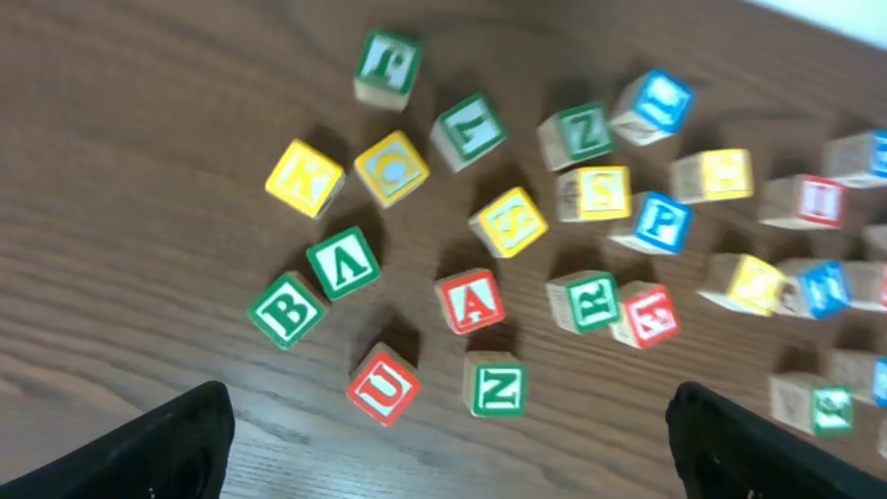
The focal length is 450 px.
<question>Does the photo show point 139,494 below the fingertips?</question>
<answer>Yes.</answer>
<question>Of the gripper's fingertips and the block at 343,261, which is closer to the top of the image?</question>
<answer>The block at 343,261 is closer to the top edge than the gripper's fingertips.</answer>
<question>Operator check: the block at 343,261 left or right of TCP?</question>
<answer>Left, as far as I can tell.</answer>
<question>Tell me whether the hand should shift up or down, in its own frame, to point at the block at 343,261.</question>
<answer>It's down in the gripper's frame.</answer>
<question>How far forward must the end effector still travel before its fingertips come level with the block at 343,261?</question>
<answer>About 0.140 meters along the axis.</answer>
